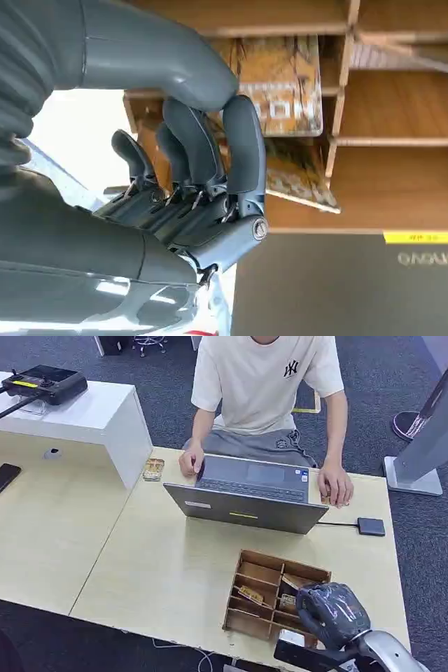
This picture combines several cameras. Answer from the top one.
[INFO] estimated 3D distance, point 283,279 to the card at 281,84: 19.9 cm
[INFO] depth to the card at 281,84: 14.3 cm
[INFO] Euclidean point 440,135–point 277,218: 10.1 cm
